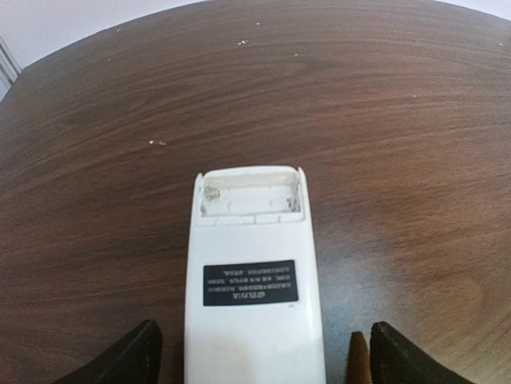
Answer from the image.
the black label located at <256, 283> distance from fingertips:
2 cm
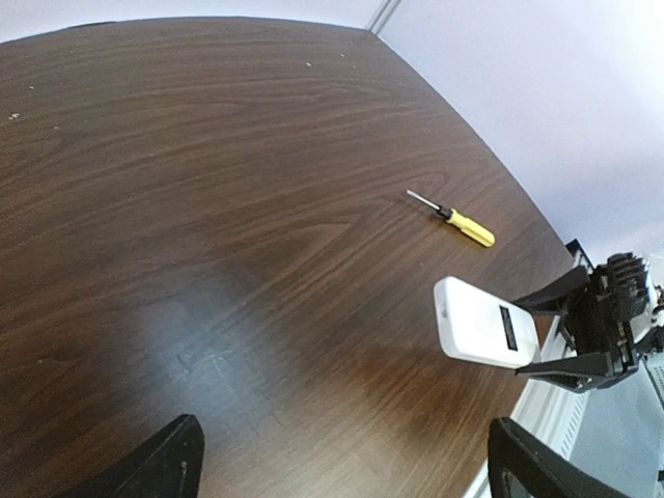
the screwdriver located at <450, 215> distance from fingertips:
37 cm
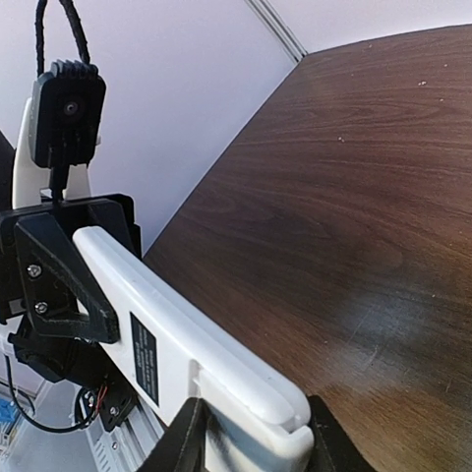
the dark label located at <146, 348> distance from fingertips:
4 cm
